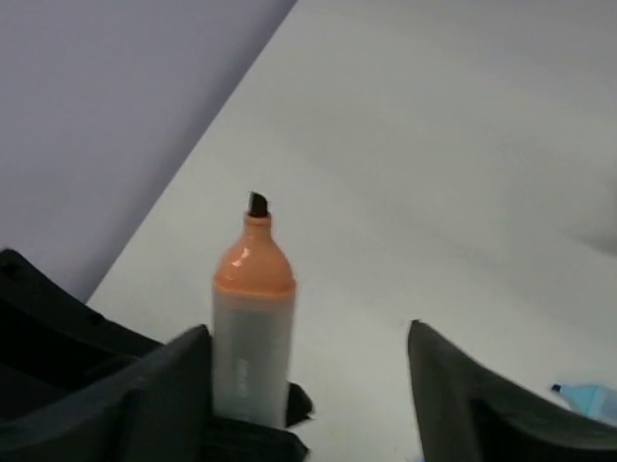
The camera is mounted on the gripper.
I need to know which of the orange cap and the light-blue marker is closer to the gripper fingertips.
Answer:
Pretty sure it's the orange cap.
